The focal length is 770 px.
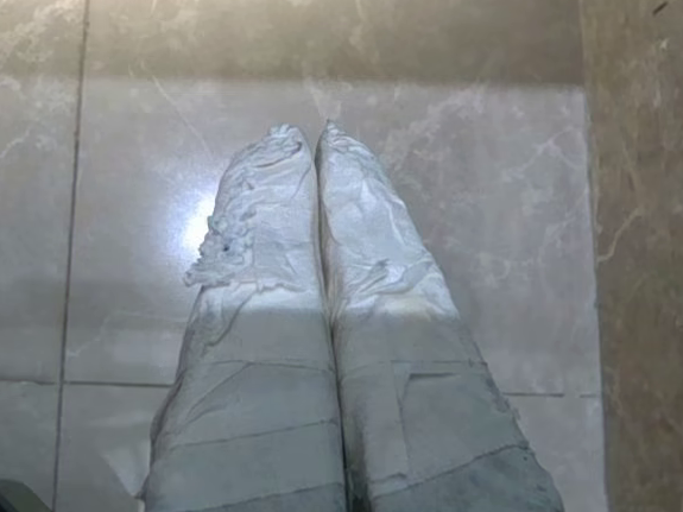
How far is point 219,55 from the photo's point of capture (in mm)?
786

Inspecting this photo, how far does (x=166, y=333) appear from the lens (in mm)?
754

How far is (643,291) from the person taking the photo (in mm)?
727

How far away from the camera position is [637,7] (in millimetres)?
719

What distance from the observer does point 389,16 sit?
2.671 feet

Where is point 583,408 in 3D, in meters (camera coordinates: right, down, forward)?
(0.234, 0.148, 0.804)

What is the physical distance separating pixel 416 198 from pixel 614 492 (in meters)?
0.340

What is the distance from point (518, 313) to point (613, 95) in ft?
0.757

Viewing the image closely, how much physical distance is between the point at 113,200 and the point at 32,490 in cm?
29.1

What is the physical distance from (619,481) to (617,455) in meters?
0.024

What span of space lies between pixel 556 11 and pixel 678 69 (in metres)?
0.217

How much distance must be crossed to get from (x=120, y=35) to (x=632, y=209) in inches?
20.99

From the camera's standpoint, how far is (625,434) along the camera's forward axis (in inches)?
30.20

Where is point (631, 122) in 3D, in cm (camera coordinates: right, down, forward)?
(26.4, -12.5, 74.0)

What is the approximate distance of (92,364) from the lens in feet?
2.423

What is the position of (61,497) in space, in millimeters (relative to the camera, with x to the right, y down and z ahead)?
(-270, 231, 724)

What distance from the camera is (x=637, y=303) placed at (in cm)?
73.7

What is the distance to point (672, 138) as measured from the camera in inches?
26.41
